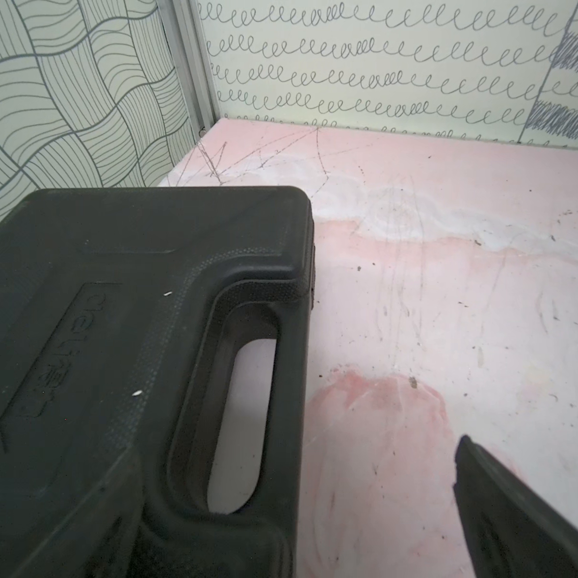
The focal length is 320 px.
vertical offset, wrist-cam image, gripper line to the flat black plastic case @ [69, 349]
Tell me briefly.
Answer: Looks like 0.3 inches up.
In gripper-forward terms, how far away is the flat black plastic case @ [69, 349] from the tips? Tell me briefly.
Answer: Something like 1.6 inches.
Where does the flat black plastic case @ [69, 349] sit, left or right, with respect to the gripper? Tell me briefly.
Answer: Confirmed: left.
